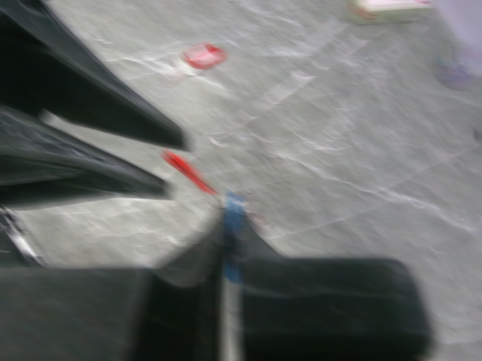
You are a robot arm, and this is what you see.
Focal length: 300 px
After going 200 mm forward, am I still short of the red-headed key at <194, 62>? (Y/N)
Y

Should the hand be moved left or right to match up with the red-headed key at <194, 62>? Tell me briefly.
To grasp the red-headed key at <194, 62>, the jaws have to slide left.

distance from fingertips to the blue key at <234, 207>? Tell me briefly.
Right now, the blue key at <234, 207> is 11 mm from the gripper tips.

